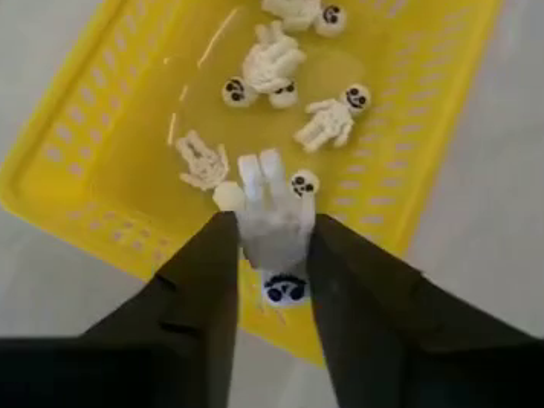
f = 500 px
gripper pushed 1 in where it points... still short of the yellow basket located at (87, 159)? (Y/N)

Y.

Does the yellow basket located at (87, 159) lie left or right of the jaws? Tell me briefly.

Horizontally, the yellow basket located at (87, 159) is offset from the gripper to the left.

